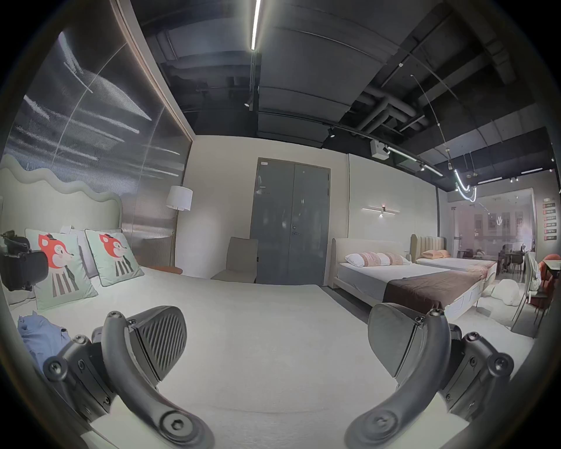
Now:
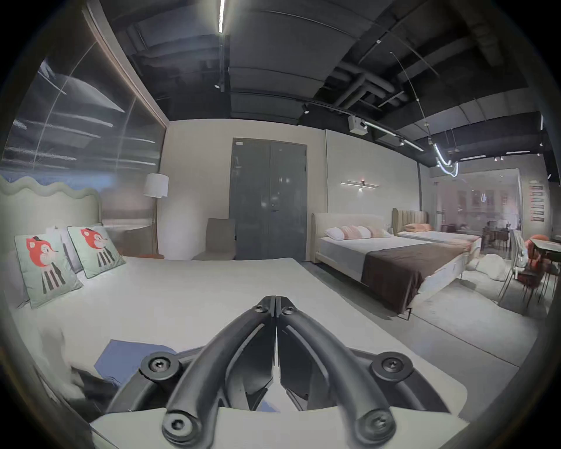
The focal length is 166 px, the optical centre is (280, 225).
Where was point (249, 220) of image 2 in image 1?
[269, 241]
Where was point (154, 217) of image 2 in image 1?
[174, 229]
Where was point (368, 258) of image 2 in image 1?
[389, 287]
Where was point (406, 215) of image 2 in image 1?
[424, 241]
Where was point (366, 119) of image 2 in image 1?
[388, 144]
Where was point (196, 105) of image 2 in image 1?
[223, 122]
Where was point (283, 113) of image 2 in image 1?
[308, 136]
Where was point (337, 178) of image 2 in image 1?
[359, 203]
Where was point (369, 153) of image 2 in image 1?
[390, 179]
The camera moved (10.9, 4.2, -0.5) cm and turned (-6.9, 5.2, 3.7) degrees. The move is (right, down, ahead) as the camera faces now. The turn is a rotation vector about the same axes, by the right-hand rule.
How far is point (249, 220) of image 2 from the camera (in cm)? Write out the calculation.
Same point in image 1: (269, 241)
Lens distortion: small
With the camera's turn undone = (269, 241) rotated by (6.9, -5.2, -3.7) degrees = (254, 222)
Parallax in x = 254 - 249 = 5 px, too small to triangulate
Estimated depth ≈ 293.6 cm
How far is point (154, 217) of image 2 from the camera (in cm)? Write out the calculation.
Same point in image 1: (174, 229)
Lens distortion: too large to triangulate
Estimated depth ≈ 239.6 cm
